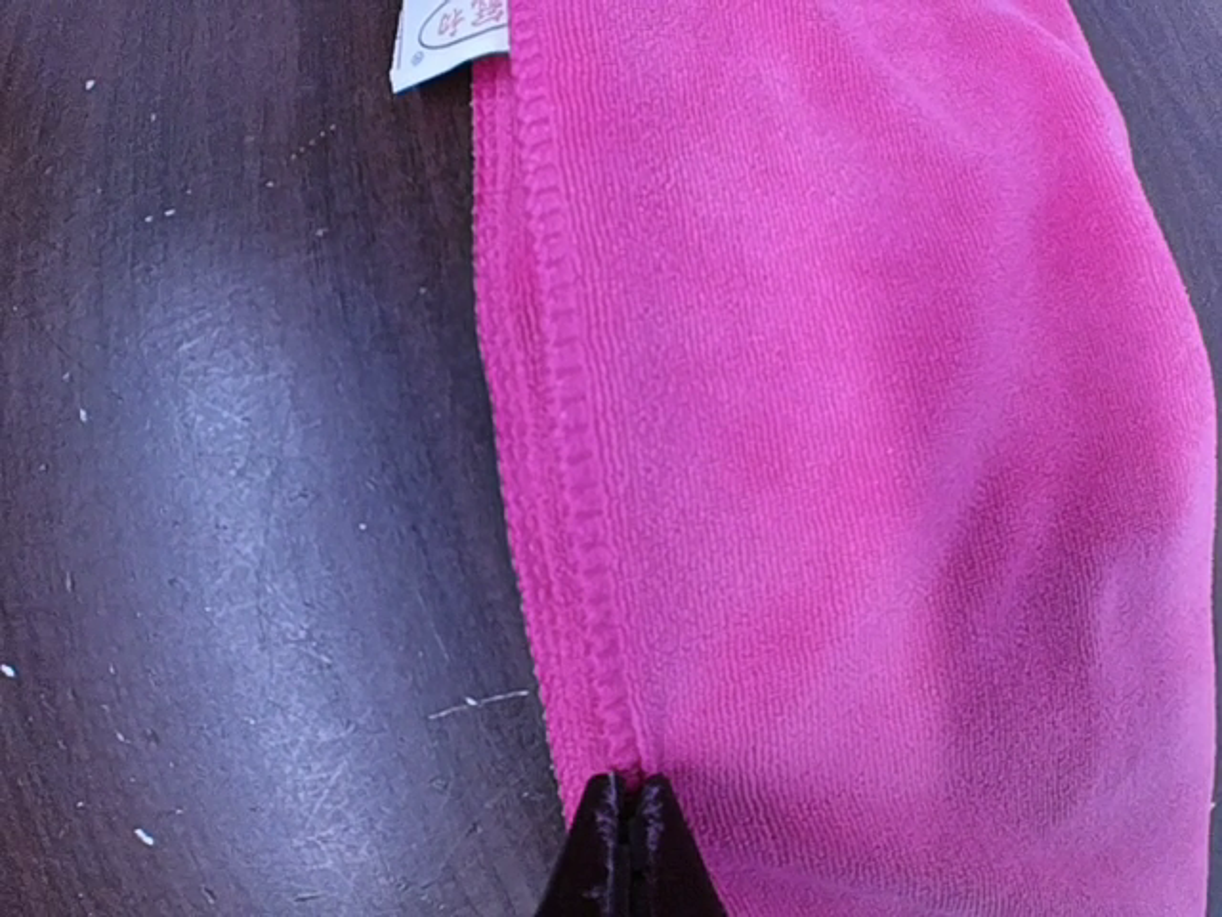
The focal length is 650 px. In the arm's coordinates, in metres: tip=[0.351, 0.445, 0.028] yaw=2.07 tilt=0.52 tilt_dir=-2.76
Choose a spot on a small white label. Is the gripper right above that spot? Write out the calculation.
Small white label: at (443, 33)
Where the gripper would land: (626, 774)
Error right in the picture ≈ -0.032 m
Error up in the picture ≈ 0.132 m
Picture right, in the arm's axes = (cos(yaw), sin(yaw)) = (cos(2.07), sin(2.07)) = (-0.479, 0.878)
Picture up, in the arm's axes = (-sin(yaw), cos(yaw)) = (-0.878, -0.479)
Move = error right · picture right + error up · picture up = -0.032 · (-0.479, 0.878) + 0.132 · (-0.878, -0.479) = (-0.101, -0.091) m
Goal = tip + move = (0.351, 0.445) + (-0.101, -0.091) = (0.250, 0.354) m
Length of the move = √((-0.101)² + (-0.091)²) = 0.136 m
Lined up (within 0.02 m)? 0.136 ≥ 0.02, so no
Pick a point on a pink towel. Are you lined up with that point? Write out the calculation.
Pink towel: at (842, 339)
Where the gripper would land: (626, 774)
Error right in the picture ≈ 0.035 m
Error up in the picture ≈ 0.072 m
Picture right, in the arm's axes = (cos(yaw), sin(yaw)) = (cos(2.07), sin(2.07)) = (-0.479, 0.878)
Picture up, in the arm's axes = (-sin(yaw), cos(yaw)) = (-0.878, -0.479)
Move = error right · picture right + error up · picture up = 0.035 · (-0.479, 0.878) + 0.072 · (-0.878, -0.479) = (-0.080, -0.004) m
Goal = tip + move = (0.351, 0.445) + (-0.080, -0.004) = (0.271, 0.441) m
Length of the move = √((-0.080)² + (-0.004)²) = 0.080 m
Lined up (within 0.02 m)? 0.080 ≥ 0.02, so no
